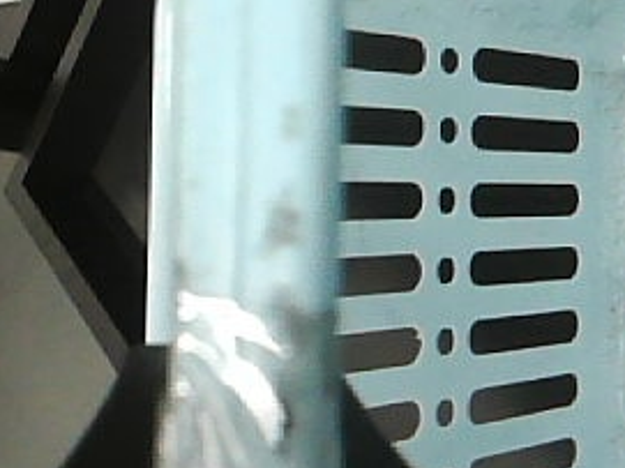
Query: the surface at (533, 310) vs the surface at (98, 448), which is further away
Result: the surface at (533, 310)
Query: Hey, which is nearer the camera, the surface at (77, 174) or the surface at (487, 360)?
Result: the surface at (487, 360)
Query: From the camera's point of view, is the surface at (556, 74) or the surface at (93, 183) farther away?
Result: the surface at (93, 183)
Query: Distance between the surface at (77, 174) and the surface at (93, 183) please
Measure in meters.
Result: roughly 0.016 meters
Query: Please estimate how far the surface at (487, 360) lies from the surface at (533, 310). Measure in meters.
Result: roughly 0.019 meters
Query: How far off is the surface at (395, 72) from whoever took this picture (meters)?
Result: roughly 0.270 meters
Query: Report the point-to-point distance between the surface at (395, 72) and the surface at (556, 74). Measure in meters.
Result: roughly 0.077 meters
